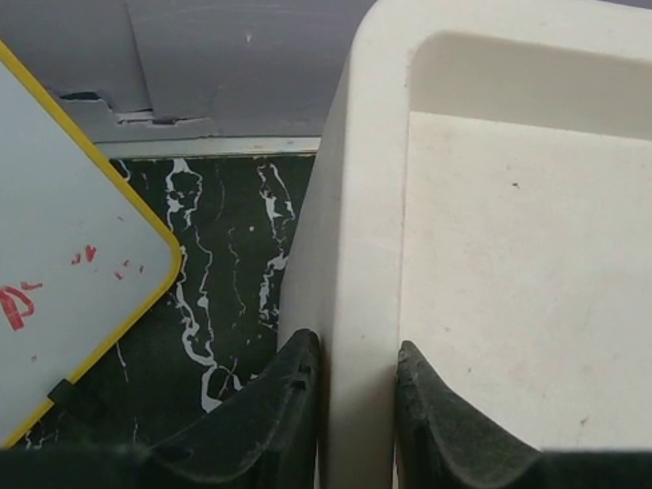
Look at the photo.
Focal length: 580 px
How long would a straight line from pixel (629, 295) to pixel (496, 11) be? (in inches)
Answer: 3.8 inches
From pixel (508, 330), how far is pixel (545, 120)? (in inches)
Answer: 2.6 inches
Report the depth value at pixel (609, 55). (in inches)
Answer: 5.7 inches
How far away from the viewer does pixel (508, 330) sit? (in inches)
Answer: 6.5 inches
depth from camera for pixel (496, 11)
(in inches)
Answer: 5.5 inches
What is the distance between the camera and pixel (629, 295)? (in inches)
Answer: 6.8 inches
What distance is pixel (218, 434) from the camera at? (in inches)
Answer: 3.2 inches
